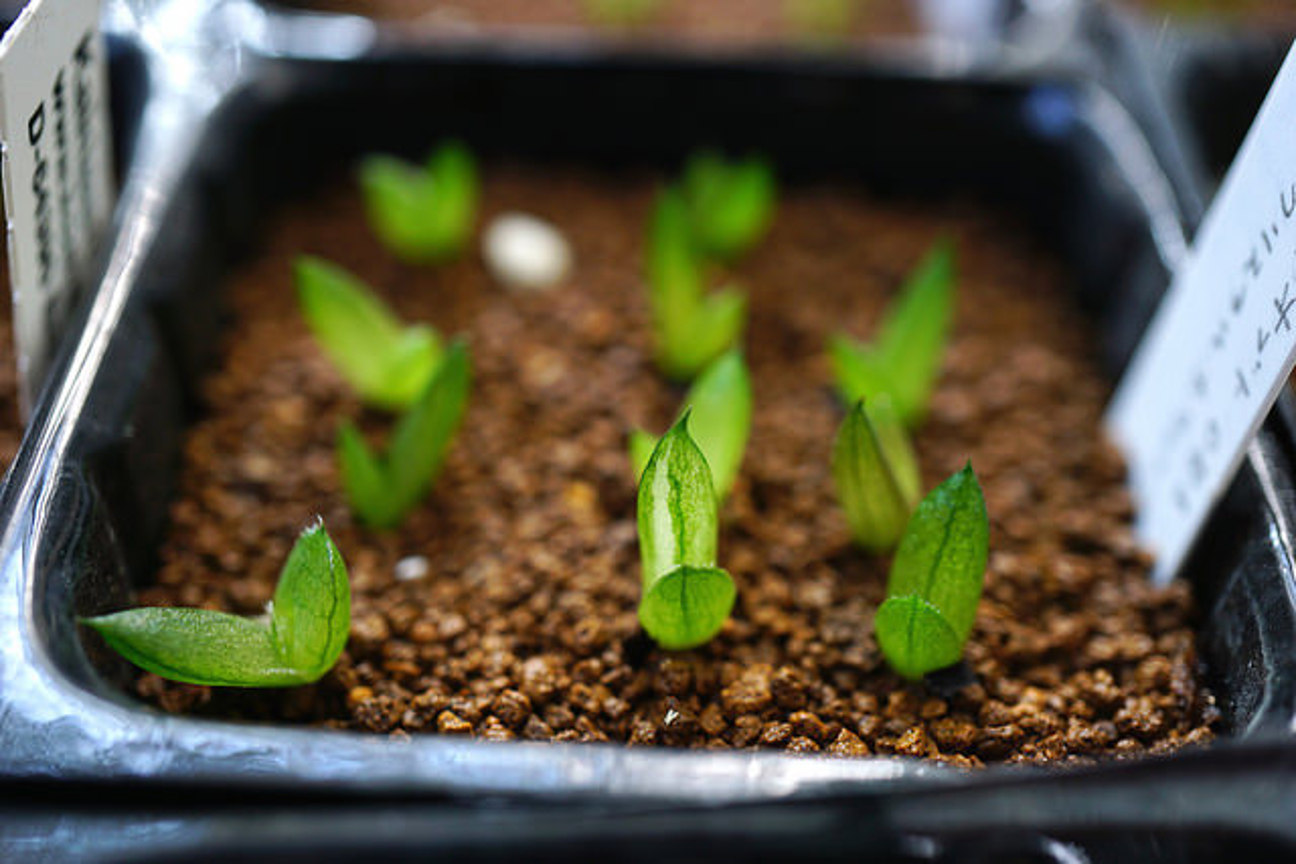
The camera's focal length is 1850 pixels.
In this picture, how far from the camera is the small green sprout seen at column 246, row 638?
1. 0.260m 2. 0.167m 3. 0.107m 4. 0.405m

3

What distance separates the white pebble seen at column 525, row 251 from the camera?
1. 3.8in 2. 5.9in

2

